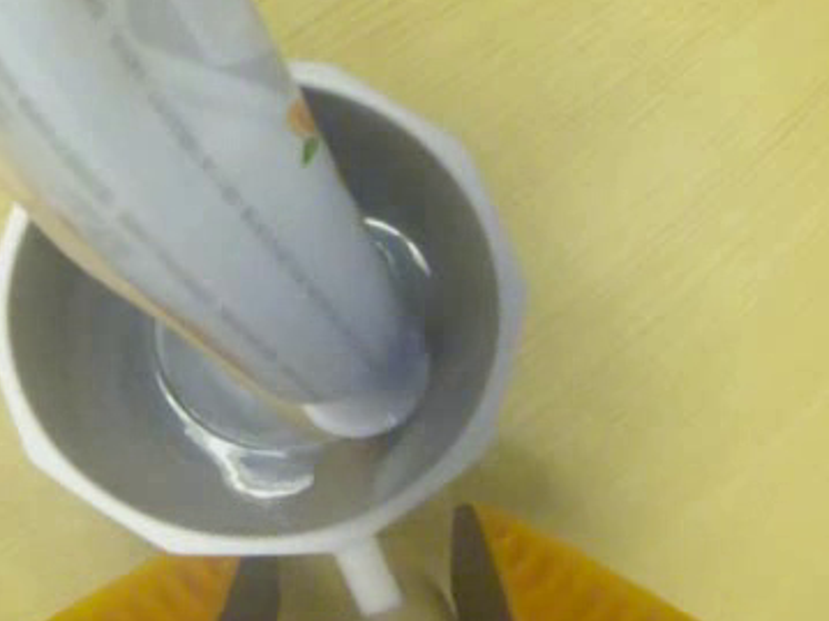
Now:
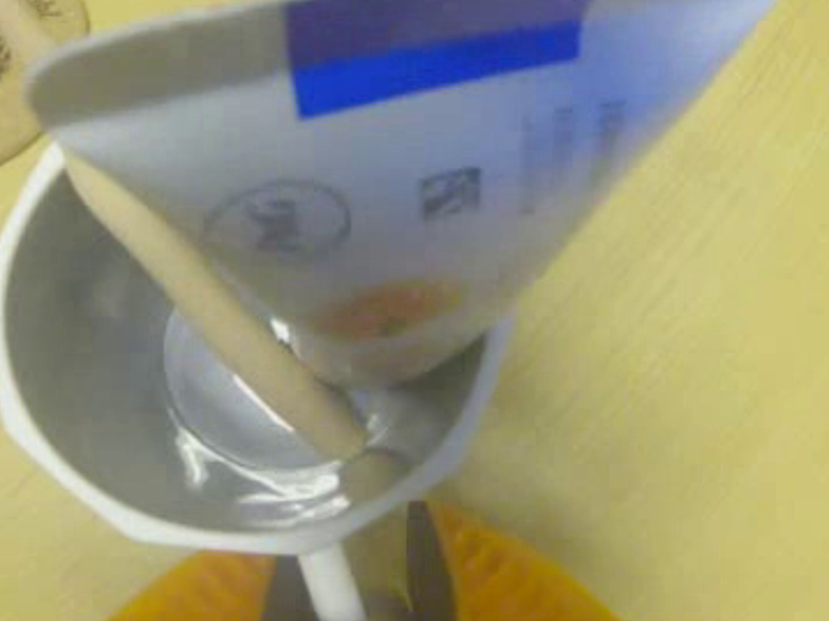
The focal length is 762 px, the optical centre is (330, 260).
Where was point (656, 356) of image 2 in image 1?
[618, 384]
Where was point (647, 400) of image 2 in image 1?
[598, 425]
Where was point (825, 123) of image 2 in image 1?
out of view
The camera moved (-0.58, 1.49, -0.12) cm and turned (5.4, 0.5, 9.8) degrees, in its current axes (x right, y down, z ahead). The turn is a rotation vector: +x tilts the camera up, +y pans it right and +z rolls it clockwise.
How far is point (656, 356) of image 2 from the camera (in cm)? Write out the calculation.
In image 1: (618, 384)
Lens distortion: too large to triangulate
Depth ≈ 22.2 cm
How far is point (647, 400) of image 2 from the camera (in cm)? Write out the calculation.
In image 1: (598, 425)
Lens distortion: too large to triangulate
Depth ≈ 21.8 cm
